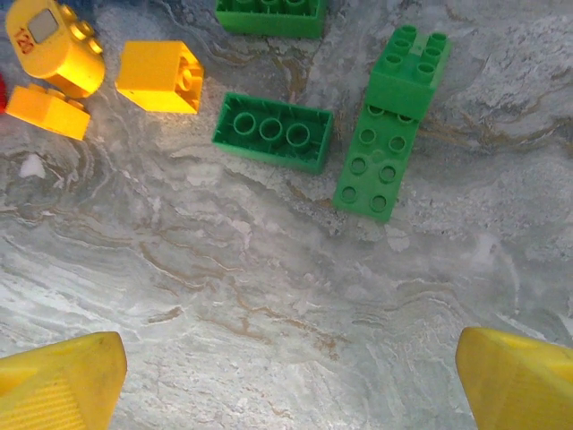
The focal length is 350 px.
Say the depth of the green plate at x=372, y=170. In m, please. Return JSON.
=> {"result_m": 0.186}
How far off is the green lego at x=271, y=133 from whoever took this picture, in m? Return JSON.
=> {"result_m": 0.206}
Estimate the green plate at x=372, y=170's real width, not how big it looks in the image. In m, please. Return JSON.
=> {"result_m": 0.031}
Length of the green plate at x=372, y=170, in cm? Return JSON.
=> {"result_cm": 5.6}
